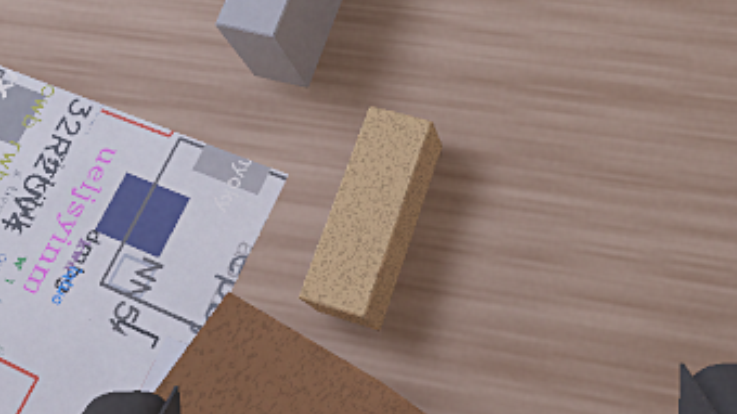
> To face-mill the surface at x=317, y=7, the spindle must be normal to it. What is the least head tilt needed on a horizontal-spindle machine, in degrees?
0°
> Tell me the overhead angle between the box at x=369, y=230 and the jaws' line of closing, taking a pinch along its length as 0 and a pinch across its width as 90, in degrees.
69°
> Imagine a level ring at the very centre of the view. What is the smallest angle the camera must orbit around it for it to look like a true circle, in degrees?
22°
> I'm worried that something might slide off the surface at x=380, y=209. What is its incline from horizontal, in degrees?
0°
